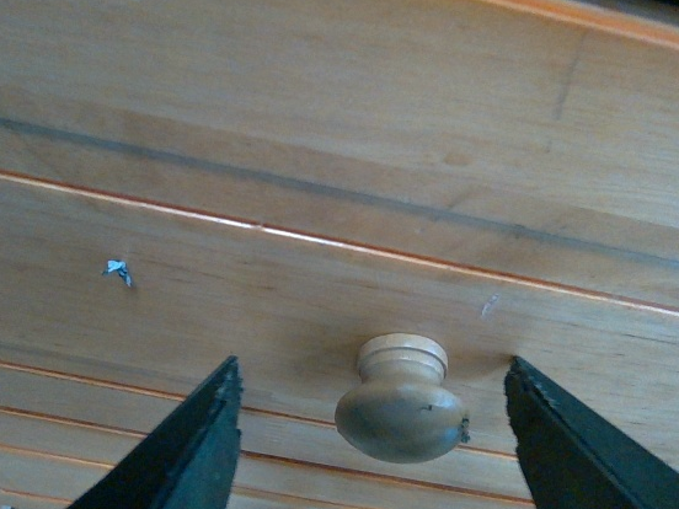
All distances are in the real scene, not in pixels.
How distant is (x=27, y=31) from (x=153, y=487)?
6.0 cm

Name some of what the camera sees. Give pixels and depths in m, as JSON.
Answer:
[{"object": "knob", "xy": [402, 405], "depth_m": 0.087}]

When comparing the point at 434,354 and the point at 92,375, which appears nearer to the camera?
the point at 434,354

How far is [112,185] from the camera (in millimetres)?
77

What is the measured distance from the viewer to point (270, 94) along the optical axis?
0.063 meters

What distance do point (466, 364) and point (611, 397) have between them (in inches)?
1.37

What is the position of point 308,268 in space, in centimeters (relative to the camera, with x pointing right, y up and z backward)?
(-0.6, -0.3, -8.7)

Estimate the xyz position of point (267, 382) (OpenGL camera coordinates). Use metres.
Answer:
(-0.018, -0.032, -0.119)

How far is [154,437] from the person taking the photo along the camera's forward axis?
0.235ft

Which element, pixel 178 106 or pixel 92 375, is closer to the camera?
pixel 178 106

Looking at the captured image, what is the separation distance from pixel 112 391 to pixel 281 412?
4.6cm

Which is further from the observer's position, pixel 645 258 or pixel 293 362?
pixel 293 362

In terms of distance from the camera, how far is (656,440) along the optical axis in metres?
0.123

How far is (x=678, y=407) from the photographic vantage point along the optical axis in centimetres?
11.0

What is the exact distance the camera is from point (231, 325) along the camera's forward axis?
102 mm

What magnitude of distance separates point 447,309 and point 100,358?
0.085m

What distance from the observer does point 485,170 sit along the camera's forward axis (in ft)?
0.225

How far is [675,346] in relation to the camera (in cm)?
9.4
